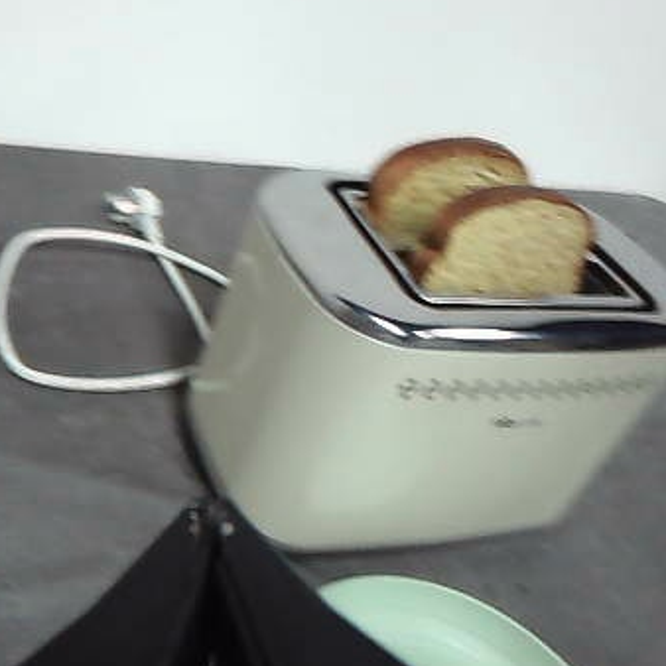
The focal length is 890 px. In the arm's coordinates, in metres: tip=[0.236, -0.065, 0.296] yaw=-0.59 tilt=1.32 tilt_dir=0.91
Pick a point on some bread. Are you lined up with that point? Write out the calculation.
Bread: pixel (428, 174)
Where the gripper would land if lowered vertically: below the image
Offset right in the image ≈ 0.140 m
Offset up in the image ≈ 0.349 m
Image right, in the arm's axes = (cos(yaw), sin(yaw)) = (cos(-0.59), sin(-0.59)) = (0.831, -0.556)
Image up, in the arm's axes = (-sin(yaw), cos(yaw)) = (0.556, 0.831)
Move = offset right * image right + offset up * image up = 0.140 * (0.831, -0.556) + 0.349 * (0.556, 0.831) = (0.310, 0.212) m
Target = tip + move = (0.236, -0.065) + (0.310, 0.212) = (0.546, 0.147) m
Length of the move = sqrt(0.310^2 + 0.212^2) = 0.376 m
Lined up (within 0.02 m)? 0.376 >= 0.02, so no
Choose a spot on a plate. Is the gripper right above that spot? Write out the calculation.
Plate: pixel (452, 637)
Where the gripper would land if lowered vertically: below the image
Offset right in the image ≈ 0.206 m
Offset up in the image ≈ 0.211 m
Image right, in the arm's axes = (cos(yaw), sin(yaw)) = (cos(-0.59), sin(-0.59)) = (0.831, -0.556)
Image up, in the arm's axes = (-sin(yaw), cos(yaw)) = (0.556, 0.831)
Move = offset right * image right + offset up * image up = 0.206 * (0.831, -0.556) + 0.211 * (0.556, 0.831) = (0.289, 0.061) m
Target = tip + move = (0.236, -0.065) + (0.289, 0.061) = (0.525, -0.004) m
Length of the move = sqrt(0.289^2 + 0.061^2) = 0.295 m
Lined up (within 0.02 m)? 0.295 >= 0.02, so no
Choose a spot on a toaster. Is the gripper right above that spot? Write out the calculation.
Toaster: pixel (367, 410)
Where the gripper would land if lowered vertically: below the image
Offset right in the image ≈ 0.122 m
Offset up in the image ≈ 0.246 m
Image right, in the arm's axes = (cos(yaw), sin(yaw)) = (cos(-0.59), sin(-0.59)) = (0.831, -0.556)
Image up, in the arm's axes = (-sin(yaw), cos(yaw)) = (0.556, 0.831)
Move = offset right * image right + offset up * image up = 0.122 * (0.831, -0.556) + 0.246 * (0.556, 0.831) = (0.238, 0.137) m
Target = tip + move = (0.236, -0.065) + (0.238, 0.137) = (0.474, 0.072) m
Length of the move = sqrt(0.238^2 + 0.137^2) = 0.275 m
Lined up (within 0.02 m)? 0.275 >= 0.02, so no
